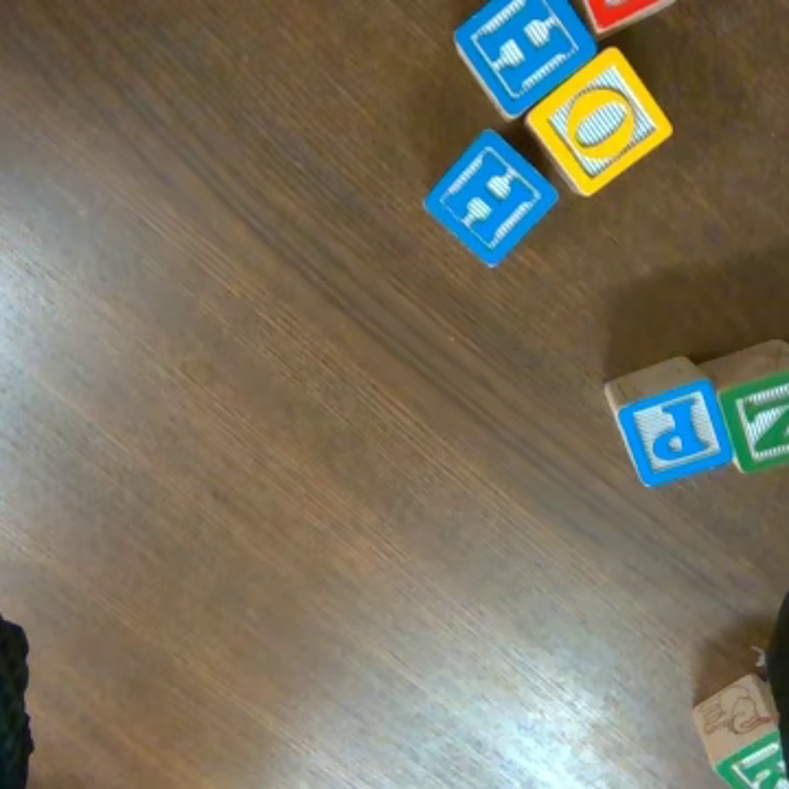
how far away is the green-faced wooden cube near (765, 380) from the camera in this shot
Reply in plain English.
Answer:
It's roughly 21.8 centimetres from the lens.
For the next grasp on the green-faced wooden cube near (765, 380), shift left or shift right? Reply in plain English.
Answer:
That's right.
On which side, left or right, of the fingers is the yellow cube near (601, 123)? Reply in plain English.
Answer:
From what I can see, right.
Is the blue-faced wooden letter cube near (494, 196) less than 30 centimetres from where the fingers end? Write 1 for yes and 0 for no.
Answer:
1
